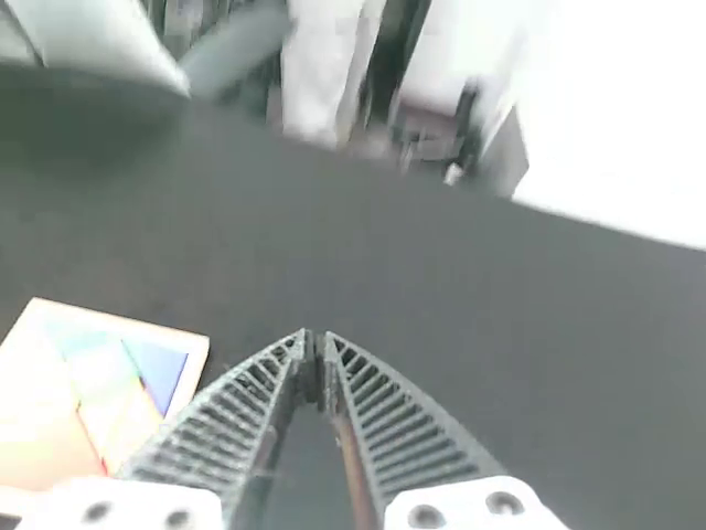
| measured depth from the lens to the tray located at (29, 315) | 13 in |
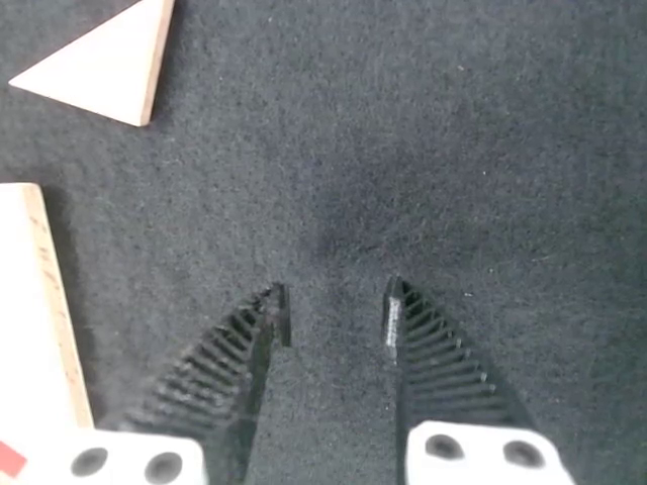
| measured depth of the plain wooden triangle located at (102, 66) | 5 in |
